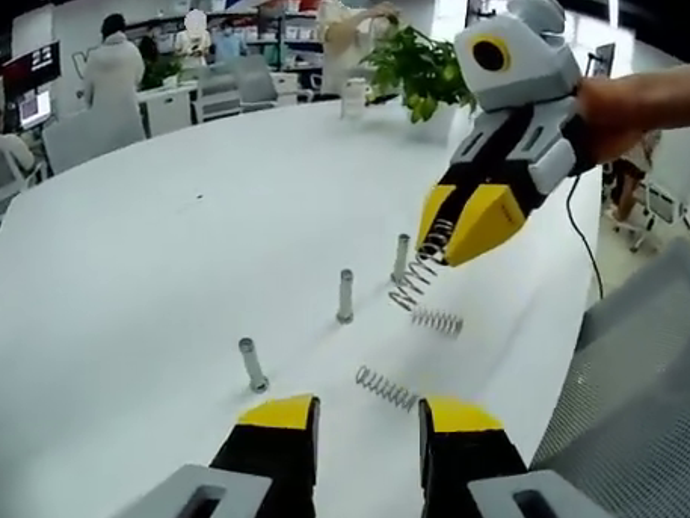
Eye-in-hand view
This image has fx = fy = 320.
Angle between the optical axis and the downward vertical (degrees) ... 53°
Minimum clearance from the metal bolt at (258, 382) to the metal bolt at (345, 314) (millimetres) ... 95 millimeters
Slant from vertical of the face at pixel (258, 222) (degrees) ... 90°
